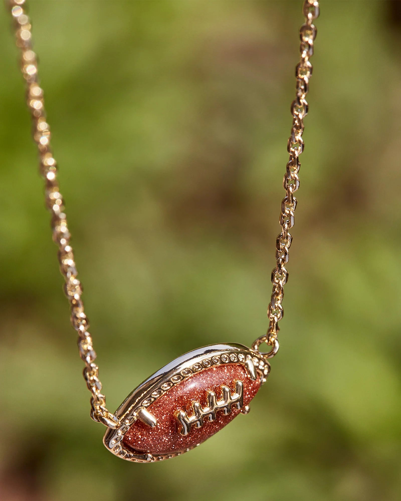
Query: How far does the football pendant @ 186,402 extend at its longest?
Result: 1.5 cm.
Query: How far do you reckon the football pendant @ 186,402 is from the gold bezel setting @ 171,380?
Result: 0.2 cm.
